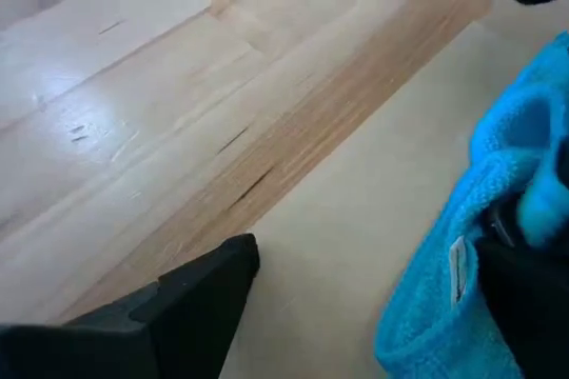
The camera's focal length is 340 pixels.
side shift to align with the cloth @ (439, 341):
2.0 centimeters to the right
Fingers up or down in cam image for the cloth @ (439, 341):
down
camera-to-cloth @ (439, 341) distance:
9.5 centimeters
